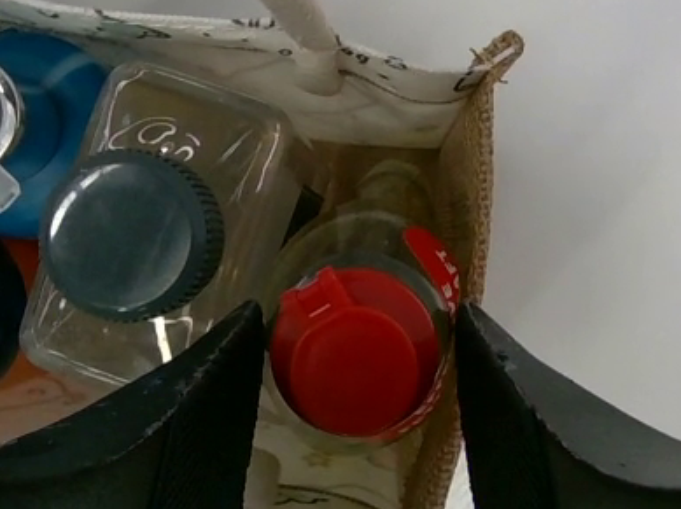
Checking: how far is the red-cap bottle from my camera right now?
11.8 cm
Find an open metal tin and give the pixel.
not in the image
